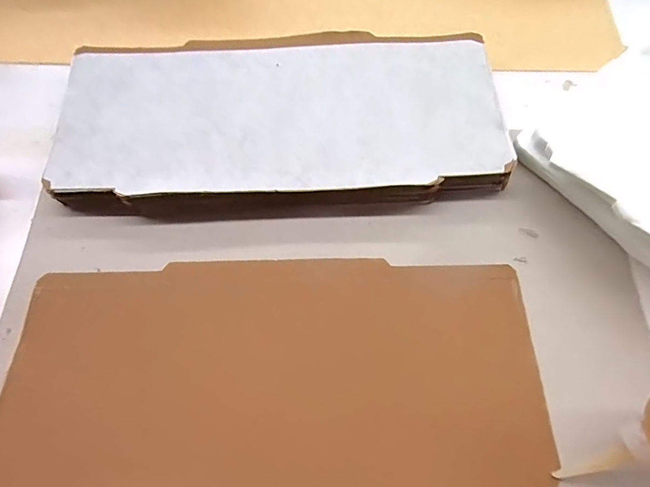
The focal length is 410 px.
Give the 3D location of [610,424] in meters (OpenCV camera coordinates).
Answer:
(0.217, 0.138, 0.312)

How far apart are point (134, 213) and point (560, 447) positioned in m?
0.41

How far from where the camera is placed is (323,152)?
38.4cm

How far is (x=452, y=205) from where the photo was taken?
0.39 metres

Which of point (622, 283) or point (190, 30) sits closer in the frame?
point (622, 283)

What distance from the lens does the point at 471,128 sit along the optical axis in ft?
1.29

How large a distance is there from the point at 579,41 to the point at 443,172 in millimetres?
271

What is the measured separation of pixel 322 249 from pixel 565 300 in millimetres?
217

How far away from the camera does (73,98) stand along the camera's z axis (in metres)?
0.41

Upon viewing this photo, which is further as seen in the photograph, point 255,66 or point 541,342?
point 255,66

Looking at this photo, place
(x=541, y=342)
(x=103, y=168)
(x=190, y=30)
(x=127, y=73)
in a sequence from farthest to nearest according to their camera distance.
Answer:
1. (x=190, y=30)
2. (x=127, y=73)
3. (x=103, y=168)
4. (x=541, y=342)

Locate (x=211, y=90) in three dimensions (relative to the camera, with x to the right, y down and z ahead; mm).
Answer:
(-116, -157, 422)

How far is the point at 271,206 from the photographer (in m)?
0.38

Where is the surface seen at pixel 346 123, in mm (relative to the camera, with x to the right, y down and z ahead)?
(21, -116, 397)

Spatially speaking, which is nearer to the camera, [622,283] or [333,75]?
[622,283]

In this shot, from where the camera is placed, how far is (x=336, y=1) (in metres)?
0.51

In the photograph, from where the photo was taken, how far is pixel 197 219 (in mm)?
394

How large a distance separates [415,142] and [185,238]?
233mm

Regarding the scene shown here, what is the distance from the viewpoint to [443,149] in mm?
383

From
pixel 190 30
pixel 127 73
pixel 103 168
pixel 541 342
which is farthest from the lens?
pixel 190 30

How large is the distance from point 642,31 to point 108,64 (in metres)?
0.60

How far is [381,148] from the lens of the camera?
385mm

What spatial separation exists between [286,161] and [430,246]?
154 mm
